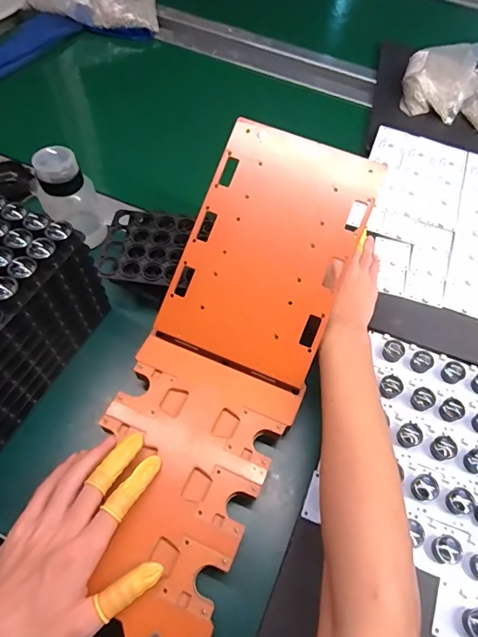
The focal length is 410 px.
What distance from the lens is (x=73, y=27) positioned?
78.1 centimetres

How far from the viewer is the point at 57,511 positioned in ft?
1.061

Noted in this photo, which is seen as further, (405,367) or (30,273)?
(405,367)

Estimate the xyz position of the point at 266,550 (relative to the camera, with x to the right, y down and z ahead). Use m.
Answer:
(0.026, 0.209, 0.366)

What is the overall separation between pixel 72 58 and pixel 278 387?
31.61 inches

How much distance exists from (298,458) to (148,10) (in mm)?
861

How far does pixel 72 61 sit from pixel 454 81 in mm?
713

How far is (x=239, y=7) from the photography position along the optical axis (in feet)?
3.761

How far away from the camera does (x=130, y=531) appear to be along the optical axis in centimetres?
33.8

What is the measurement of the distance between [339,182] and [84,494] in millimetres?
358

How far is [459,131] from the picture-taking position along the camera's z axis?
2.239ft

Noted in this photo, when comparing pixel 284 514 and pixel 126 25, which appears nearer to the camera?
pixel 284 514

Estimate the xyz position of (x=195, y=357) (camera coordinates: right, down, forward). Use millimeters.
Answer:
(-44, 40, 420)

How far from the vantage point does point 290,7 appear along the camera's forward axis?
1141 mm

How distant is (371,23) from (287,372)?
1.166m

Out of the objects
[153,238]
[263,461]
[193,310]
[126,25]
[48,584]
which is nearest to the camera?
[48,584]

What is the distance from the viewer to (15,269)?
1.135 ft

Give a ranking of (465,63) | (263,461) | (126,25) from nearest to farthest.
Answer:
(263,461) → (465,63) → (126,25)

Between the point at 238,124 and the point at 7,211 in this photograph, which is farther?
the point at 238,124

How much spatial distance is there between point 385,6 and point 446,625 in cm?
133.0

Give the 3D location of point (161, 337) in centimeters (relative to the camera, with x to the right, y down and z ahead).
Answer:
(-7.9, 2.0, 42.8)

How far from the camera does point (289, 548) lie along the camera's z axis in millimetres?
362

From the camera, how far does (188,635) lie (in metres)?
0.303
